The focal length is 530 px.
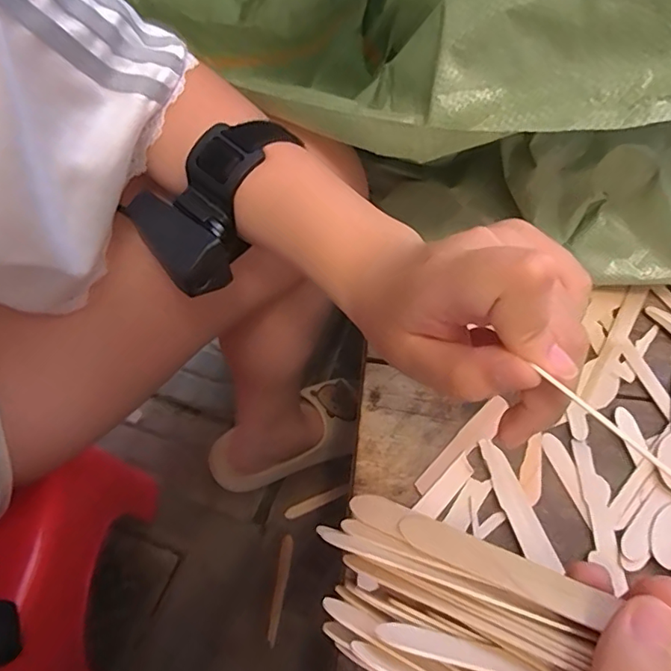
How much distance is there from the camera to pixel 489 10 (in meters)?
0.279

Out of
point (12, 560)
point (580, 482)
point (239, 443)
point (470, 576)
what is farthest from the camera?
point (239, 443)

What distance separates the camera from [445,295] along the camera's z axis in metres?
0.176

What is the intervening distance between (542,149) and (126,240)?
11.31 inches

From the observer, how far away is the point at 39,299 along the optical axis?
0.340m

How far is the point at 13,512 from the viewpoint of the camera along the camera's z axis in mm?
449

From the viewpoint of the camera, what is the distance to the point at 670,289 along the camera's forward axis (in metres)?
0.456

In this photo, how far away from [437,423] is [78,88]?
284mm

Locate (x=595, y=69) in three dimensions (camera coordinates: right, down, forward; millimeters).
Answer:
(134, -137, 277)

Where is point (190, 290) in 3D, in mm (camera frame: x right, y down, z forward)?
(-80, -25, 295)

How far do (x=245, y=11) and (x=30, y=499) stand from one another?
46.3cm

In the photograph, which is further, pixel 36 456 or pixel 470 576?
pixel 36 456

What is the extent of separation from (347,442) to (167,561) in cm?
27.2

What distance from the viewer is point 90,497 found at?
52.2cm

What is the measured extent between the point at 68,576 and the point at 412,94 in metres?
0.495

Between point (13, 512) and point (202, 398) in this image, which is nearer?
point (13, 512)

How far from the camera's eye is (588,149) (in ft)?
1.259

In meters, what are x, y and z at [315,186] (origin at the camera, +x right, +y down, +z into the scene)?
(-0.011, -0.079, 0.285)

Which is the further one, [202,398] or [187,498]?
[202,398]

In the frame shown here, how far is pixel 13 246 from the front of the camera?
0.277 metres

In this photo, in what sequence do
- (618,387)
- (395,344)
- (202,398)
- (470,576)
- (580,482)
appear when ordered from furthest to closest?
(202,398) > (618,387) > (580,482) > (395,344) > (470,576)

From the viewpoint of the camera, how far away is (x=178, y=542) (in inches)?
26.79

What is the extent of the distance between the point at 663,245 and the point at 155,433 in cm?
66.1
